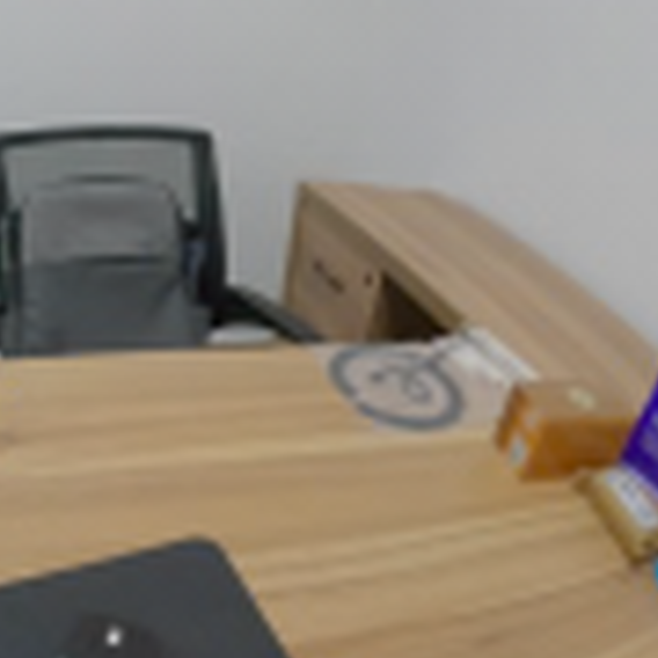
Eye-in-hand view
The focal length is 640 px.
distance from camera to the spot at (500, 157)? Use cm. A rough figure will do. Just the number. 154
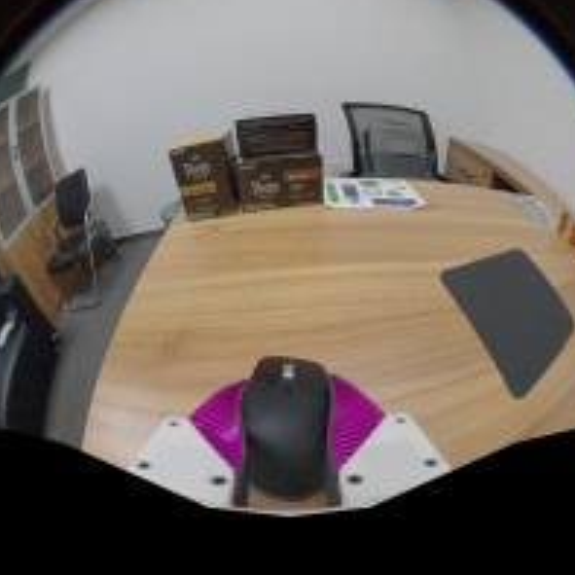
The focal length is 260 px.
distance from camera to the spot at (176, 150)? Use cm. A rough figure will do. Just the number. 34
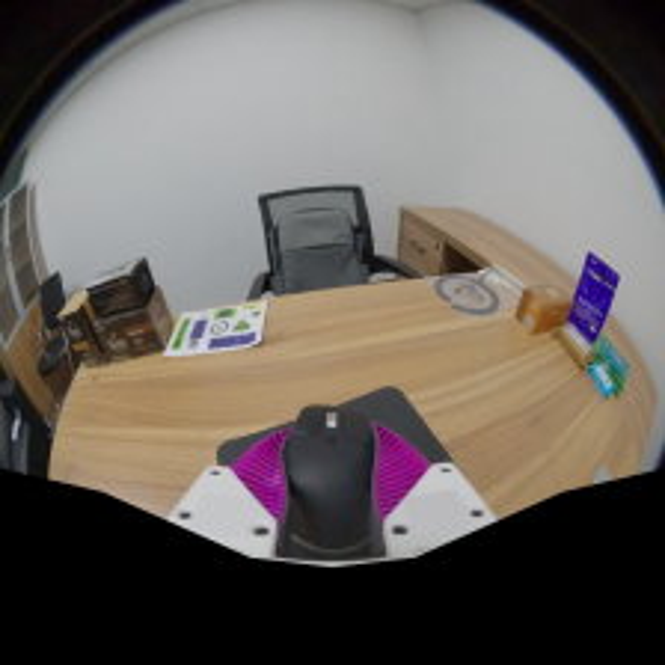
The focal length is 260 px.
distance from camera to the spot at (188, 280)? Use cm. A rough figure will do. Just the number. 153
